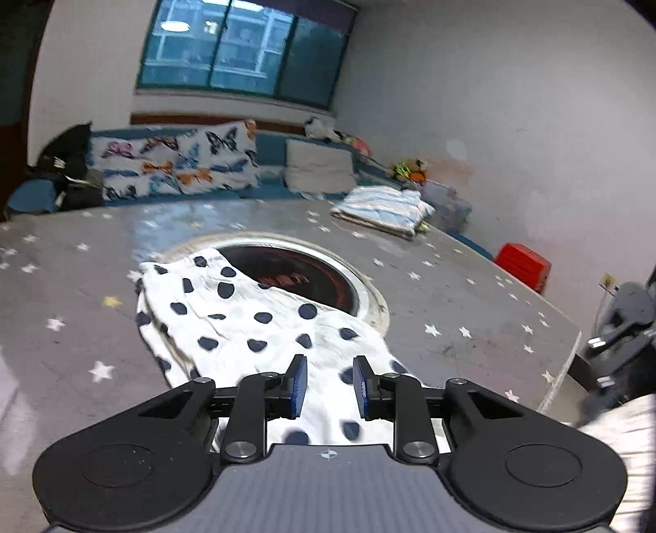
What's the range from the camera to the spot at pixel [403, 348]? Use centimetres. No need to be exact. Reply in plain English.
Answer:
It's 33 centimetres away.
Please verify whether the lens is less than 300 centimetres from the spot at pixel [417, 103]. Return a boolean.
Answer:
True
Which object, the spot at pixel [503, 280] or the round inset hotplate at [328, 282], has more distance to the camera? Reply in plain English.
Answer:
The spot at pixel [503, 280] is further away.
